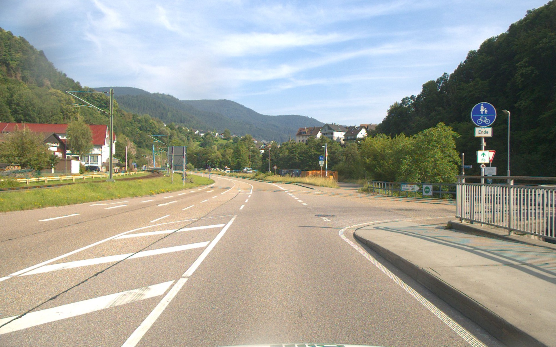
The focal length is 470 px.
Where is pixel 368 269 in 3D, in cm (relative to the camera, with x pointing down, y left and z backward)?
(152, -139, -752)

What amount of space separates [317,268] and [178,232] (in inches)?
227

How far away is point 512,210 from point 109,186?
102ft

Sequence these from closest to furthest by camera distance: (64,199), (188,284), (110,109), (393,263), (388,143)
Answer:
(188,284) < (393,263) < (64,199) < (110,109) < (388,143)

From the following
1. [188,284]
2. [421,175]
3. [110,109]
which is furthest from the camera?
[421,175]

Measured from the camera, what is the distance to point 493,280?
589cm

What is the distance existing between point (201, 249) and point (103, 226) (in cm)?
570

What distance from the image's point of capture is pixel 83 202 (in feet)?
80.1

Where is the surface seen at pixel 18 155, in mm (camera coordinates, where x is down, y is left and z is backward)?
(-1893, 35172, -62345)

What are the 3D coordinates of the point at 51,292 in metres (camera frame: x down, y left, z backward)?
(1.49, 2.96, -5.99)

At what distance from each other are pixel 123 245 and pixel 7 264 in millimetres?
2442

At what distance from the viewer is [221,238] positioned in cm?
1096

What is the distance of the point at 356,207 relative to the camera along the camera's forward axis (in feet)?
72.1

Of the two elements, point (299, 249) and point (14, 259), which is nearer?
point (14, 259)

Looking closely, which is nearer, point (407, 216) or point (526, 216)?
point (526, 216)

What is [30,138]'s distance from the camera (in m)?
60.6

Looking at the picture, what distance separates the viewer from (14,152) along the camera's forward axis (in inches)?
2342

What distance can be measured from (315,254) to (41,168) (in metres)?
67.5

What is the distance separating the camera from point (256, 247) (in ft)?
32.0

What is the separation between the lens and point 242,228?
13115 mm

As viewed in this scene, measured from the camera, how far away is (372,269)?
24.5ft

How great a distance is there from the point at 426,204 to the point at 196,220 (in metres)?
14.4

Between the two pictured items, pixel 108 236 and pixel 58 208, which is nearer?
pixel 108 236
